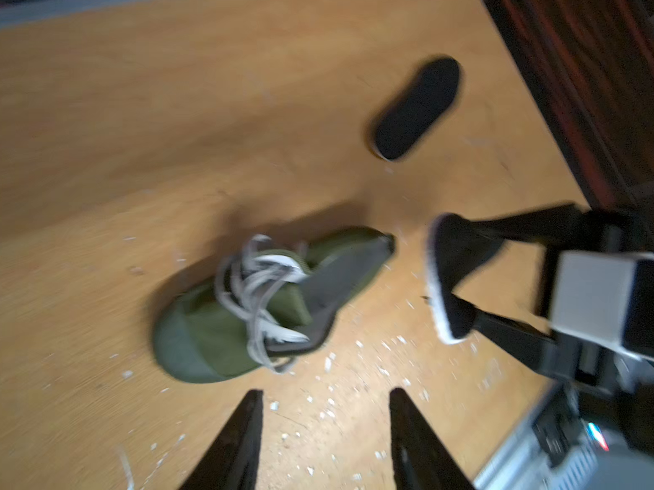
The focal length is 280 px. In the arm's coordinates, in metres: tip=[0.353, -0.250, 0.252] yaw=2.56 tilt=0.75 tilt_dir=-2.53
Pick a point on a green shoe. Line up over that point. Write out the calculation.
Green shoe: pixel (247, 319)
Going straight down, the gripper lands at: (257, 343)
Gap right in the image ≈ -0.009 m
Gap up in the image ≈ 0.019 m
Image right, in the arm's axes = (cos(yaw), sin(yaw)) = (cos(2.56), sin(2.56)) = (-0.836, 0.549)
Image up, in the arm's axes = (-sin(yaw), cos(yaw)) = (-0.549, -0.836)
Move = gap right × image right + gap up × image up = -0.009 × (-0.836, 0.549) + 0.019 × (-0.549, -0.836) = (-0.003, -0.021) m
Goal = tip + move = (0.353, -0.250) + (-0.003, -0.021) = (0.350, -0.271) m
Length of the move = √((-0.003)² + (-0.021)²) = 0.021 m
Lined up to begin with (within 0.02 m)? 0.021 ≥ 0.02, so no
